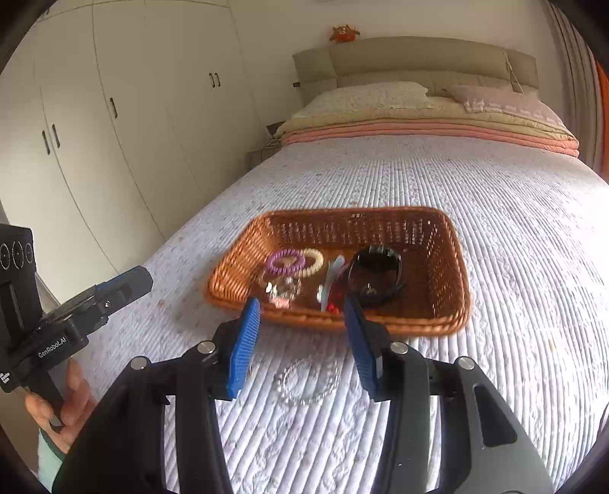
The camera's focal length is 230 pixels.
Determine whether the point at (244,212) is positioned at a distance of less than 800 millimetres from the camera. Answer yes or no.
=> Yes.
What's the camera depth reading for the pale hair clip at pixel (326,292) in mm? Roughly is fine.
=> About 267 millimetres.
Which is nearer in depth, the point at (195,139) or the point at (483,299)?
=> The point at (483,299).
What's the additional depth of the point at (259,119) compared with the point at (202,125) in mm? Roughly is fine.
=> About 540 millimetres.
Estimate the distance that separates the point at (202,125) and the pale hair clip at pixel (326,292). In mm, please. Roughly is fine.
=> About 1545 millimetres.
In this photo, does the point at (425,106) lie less than 370 millimetres from the point the shot was taken from? Answer yes or no.
=> No.
How far off is the point at (284,206) from whoever took this picture in mm? Roughly is fine.
=> About 529 millimetres.
How far is the point at (425,106) from the point at (284,206) in mm? Roughly is fine.
=> About 868 millimetres.
